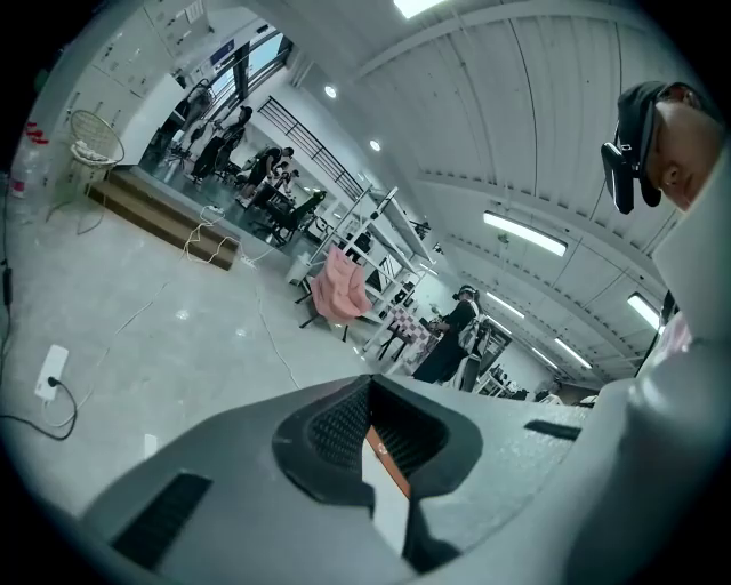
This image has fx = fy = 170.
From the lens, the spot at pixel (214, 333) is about 0.92 meters away.
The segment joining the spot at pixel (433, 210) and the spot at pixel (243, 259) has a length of 3.75 meters.
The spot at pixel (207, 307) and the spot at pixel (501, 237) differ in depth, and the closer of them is the spot at pixel (207, 307).
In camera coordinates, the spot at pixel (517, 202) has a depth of 1.64 meters.
